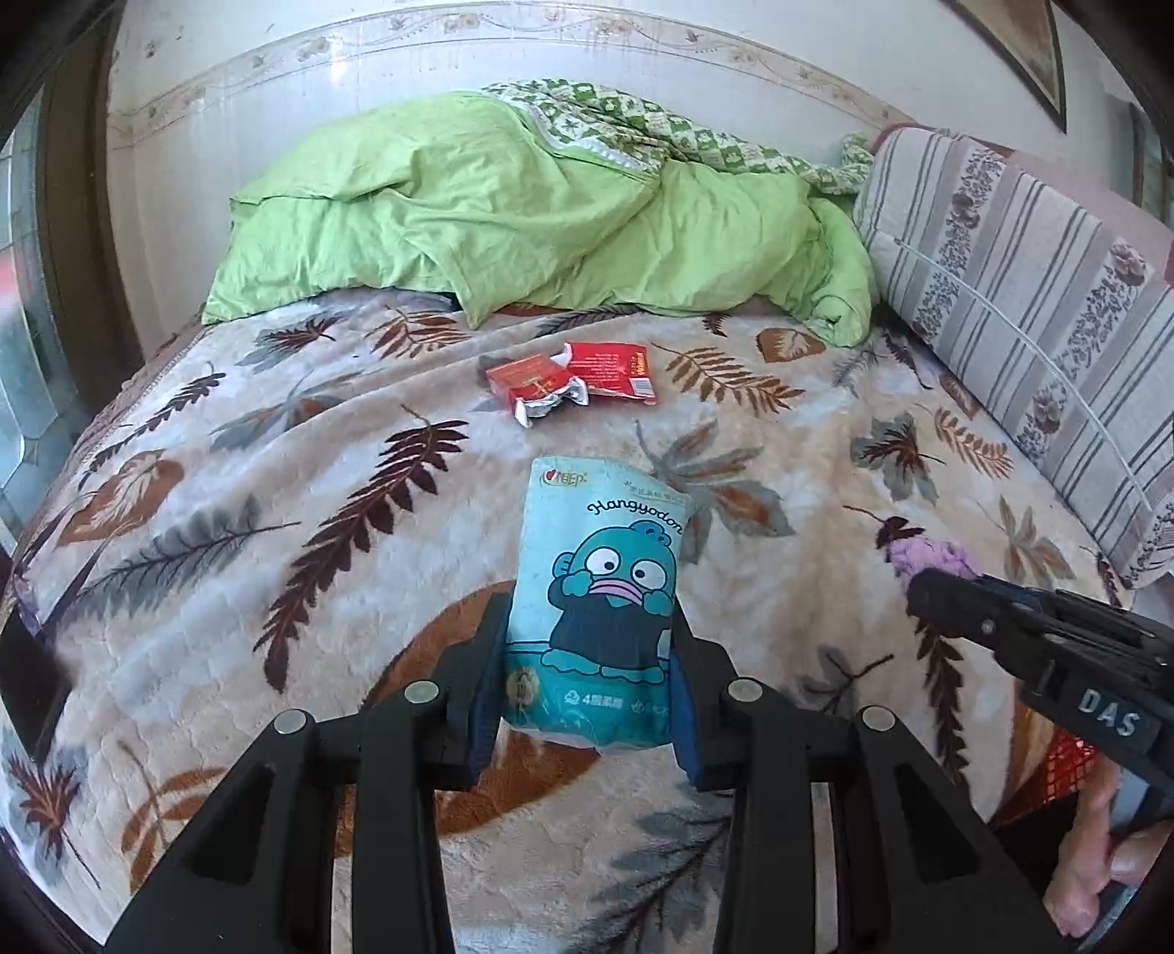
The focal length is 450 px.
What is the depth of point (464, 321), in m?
0.500
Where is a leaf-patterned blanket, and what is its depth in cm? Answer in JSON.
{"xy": [299, 511], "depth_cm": 25.7}
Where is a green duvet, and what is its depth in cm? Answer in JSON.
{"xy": [560, 194], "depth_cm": 50.4}
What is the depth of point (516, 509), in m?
0.282
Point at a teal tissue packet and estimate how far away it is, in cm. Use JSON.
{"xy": [601, 528], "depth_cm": 11.0}
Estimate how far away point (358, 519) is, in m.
0.254
